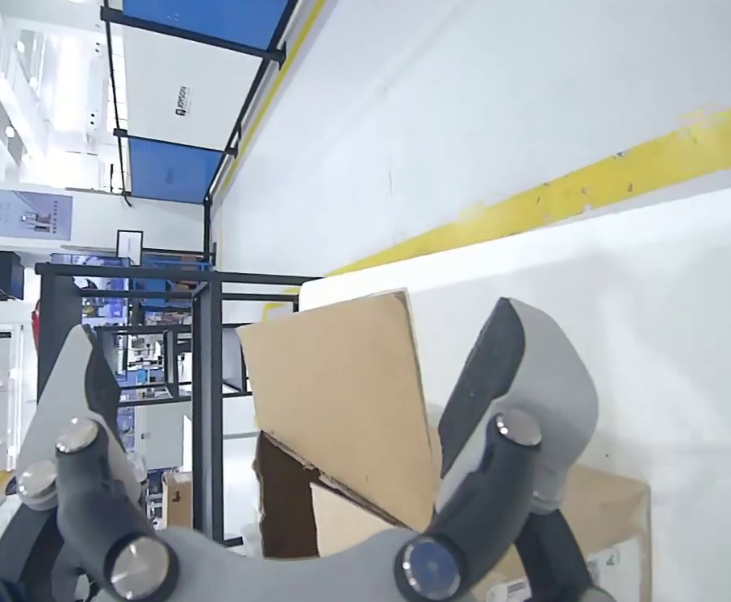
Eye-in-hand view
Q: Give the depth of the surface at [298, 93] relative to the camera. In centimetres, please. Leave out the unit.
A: 238
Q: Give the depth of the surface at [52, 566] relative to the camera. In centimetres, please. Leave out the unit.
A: 6
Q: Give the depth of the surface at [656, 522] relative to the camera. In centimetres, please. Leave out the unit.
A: 25
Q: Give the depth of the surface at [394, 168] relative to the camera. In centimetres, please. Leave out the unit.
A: 156
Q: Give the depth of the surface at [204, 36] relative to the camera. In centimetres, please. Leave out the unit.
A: 233
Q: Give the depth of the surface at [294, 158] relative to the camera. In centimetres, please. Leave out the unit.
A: 243
